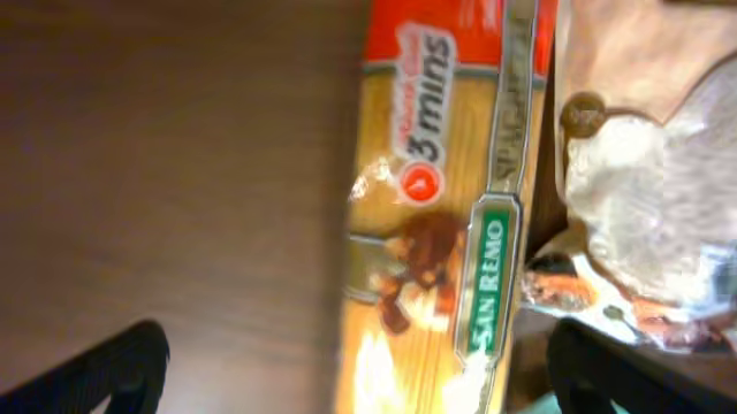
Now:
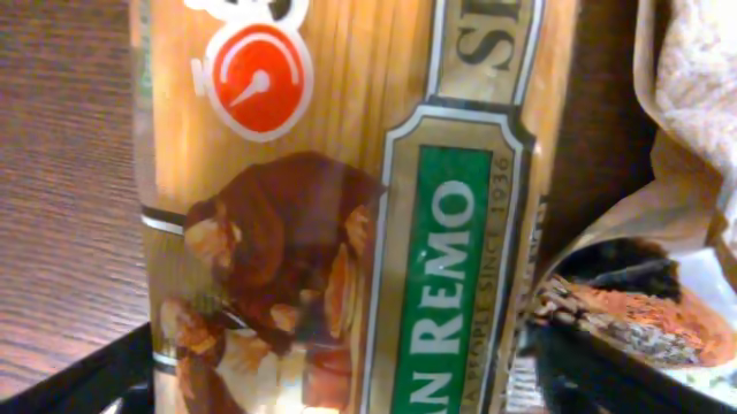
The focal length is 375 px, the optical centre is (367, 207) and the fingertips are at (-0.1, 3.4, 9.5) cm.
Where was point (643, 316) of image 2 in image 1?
[565, 288]
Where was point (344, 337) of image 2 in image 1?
[453, 283]
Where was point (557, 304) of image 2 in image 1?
[531, 286]
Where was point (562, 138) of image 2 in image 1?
[533, 206]
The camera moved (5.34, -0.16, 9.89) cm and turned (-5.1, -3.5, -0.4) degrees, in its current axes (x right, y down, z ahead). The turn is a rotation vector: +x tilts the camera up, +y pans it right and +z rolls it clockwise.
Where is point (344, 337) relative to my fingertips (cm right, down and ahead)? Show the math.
Match in image 1: (453, 283)
Lens distortion: small
Corrected for the turn = (453, 283) rotated by (5.1, 3.5, 0.4) degrees = (476, 250)
Disparity in x = 476 - 344 = 132 px
Pixels from centre = 476 - 367 = 109 px
Depth = (focal length * move right - pixels from centre * move ahead) / disparity = (375 * 5.34 - 109 * 9.89) / 132 = (2002.5 - 1078.01) / 132 = 924.49 / 132 = 7.0 cm
Right of the camera = (x - centre x) * depth / focal length = (344 - 367) * 7.0 / 375 = -0.4 cm
Down from the camera = (y - centre y) * depth / focal length = (337 - 207) * 7.0 / 375 = 2.4 cm
Offset = (right, down, depth) - fingertips = (-0.4, 2.4, 7.0) - (-0.1, 3.4, 9.5) = (-0.3, -1.0, -2.5) cm
Between the fingers? no
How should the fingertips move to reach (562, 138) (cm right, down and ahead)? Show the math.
Match in image 1: (533, 206)
Lens distortion: small
Corrected for the turn = (533, 206) rotated by (5.1, 3.5, 0.4) degrees = (562, 173)
Disparity in y = 173 - 138 = 35 px
Pixels from centre = 173 - 207 = -34 px
Depth = (focal length * move down - pixels from centre * move ahead) / disparity = (375 * (-0.16) - (-34) * 9.89) / 35 = (-60 - (-336.26)) / 35 = 276.26 / 35 = 7.9 cm
Right of the camera = (x - centre x) * depth / focal length = (562 - 367) * 7.9 / 375 = 4.1 cm
Down from the camera = (y - centre y) * depth / focal length = (138 - 207) * 7.9 / 375 = -1.5 cm
Offset = (right, down, depth) - fingertips = (4.1, -1.5, 7.9) - (-0.1, 3.4, 9.5) = (4.2, -4.9, -1.6) cm
Between the fingers? no
